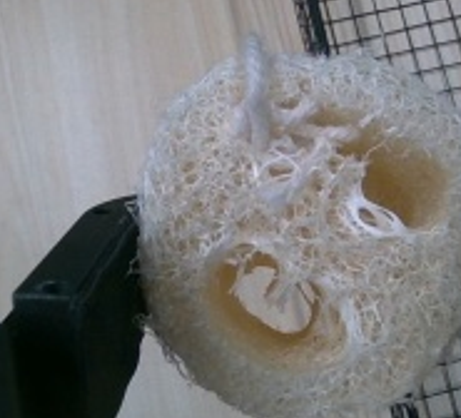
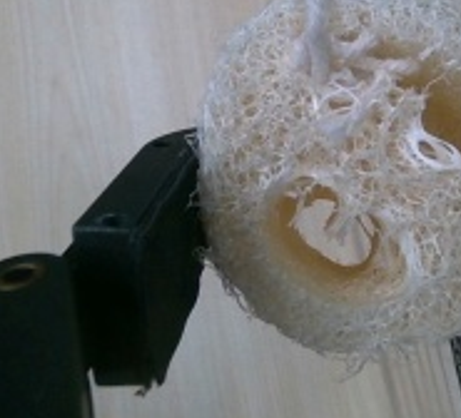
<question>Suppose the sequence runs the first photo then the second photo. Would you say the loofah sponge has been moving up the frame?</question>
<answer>Yes.</answer>
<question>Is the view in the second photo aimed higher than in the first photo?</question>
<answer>No.</answer>
